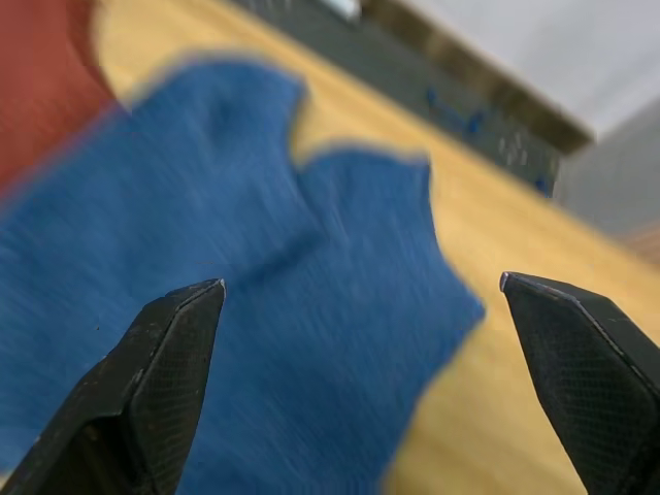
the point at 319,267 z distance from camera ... 6 in
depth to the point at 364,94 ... 7 in
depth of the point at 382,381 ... 6 in
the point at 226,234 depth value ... 6 in
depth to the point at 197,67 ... 6 in
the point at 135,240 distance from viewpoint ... 6 in
